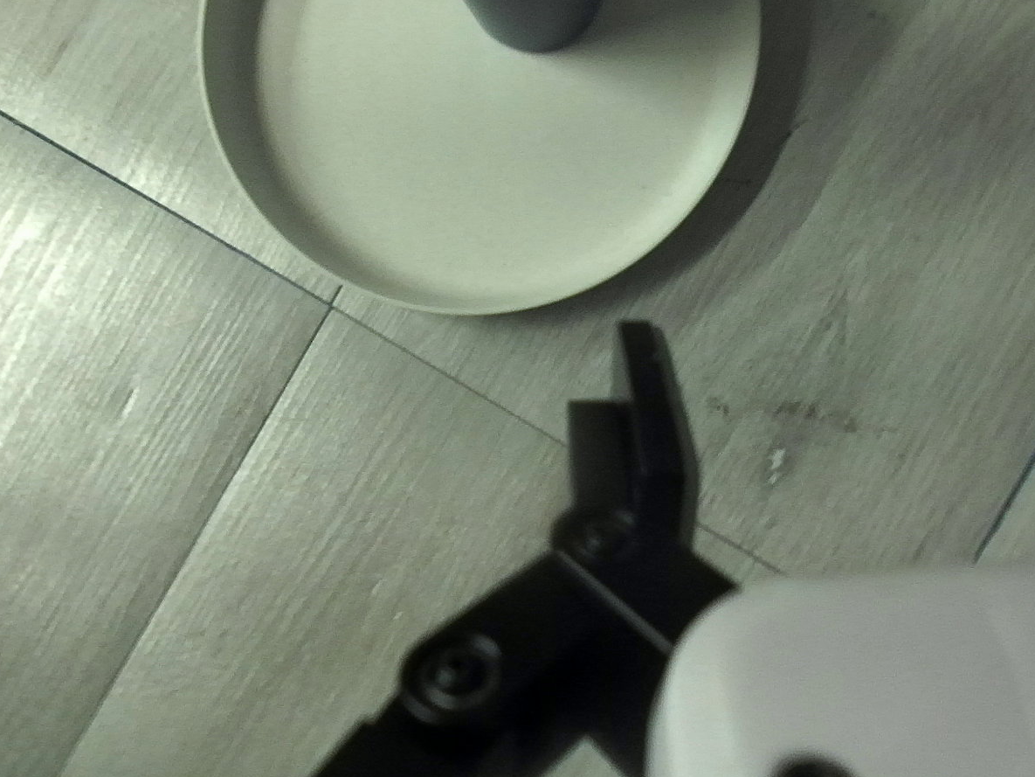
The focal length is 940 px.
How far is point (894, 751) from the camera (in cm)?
7.0
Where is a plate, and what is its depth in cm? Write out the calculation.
Location: (472, 169)
Edges: (207, 100), (748, 100)
Size in the image = 748 - 207 = 541 px
Physical size ~ 24.2 cm
Distance from the camera = focal length * physical size / size in the image = 940 * 24.2 / 541 = 42.0 cm
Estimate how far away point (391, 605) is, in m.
0.428
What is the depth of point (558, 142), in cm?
43.1
